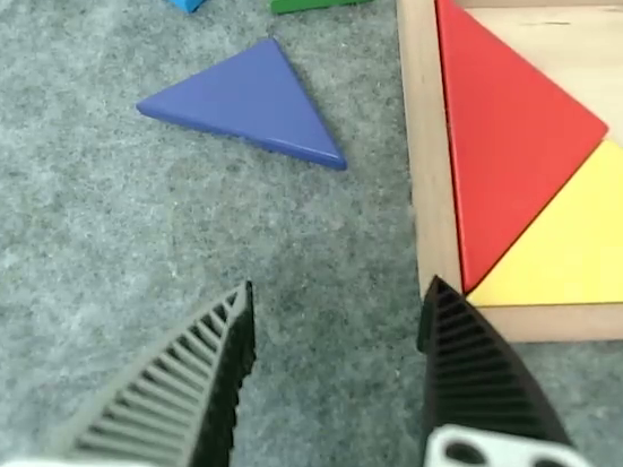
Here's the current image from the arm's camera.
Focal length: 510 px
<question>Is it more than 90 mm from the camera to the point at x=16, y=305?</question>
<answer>Yes.</answer>
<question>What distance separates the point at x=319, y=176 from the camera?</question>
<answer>About 127 mm.</answer>
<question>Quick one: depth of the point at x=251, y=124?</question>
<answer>About 126 mm.</answer>
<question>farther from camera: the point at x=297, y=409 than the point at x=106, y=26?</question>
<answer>No.</answer>
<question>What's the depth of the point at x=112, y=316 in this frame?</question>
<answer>About 118 mm.</answer>
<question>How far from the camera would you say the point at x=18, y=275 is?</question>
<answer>About 120 mm.</answer>
